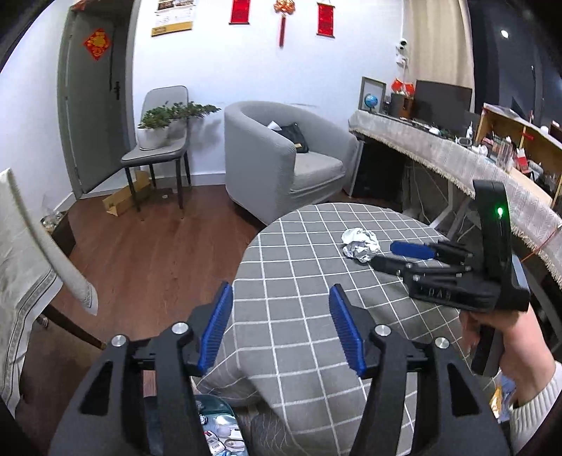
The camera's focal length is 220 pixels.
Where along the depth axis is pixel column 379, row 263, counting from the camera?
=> 0.206 metres
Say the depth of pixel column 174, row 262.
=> 0.970 metres
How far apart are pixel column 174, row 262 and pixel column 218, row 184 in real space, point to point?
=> 0.879 metres
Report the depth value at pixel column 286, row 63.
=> 1.196 metres
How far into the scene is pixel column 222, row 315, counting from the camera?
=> 0.093 metres
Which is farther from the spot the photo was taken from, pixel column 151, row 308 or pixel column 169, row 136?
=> pixel column 169, row 136
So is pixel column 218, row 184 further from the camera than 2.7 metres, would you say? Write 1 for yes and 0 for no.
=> 0
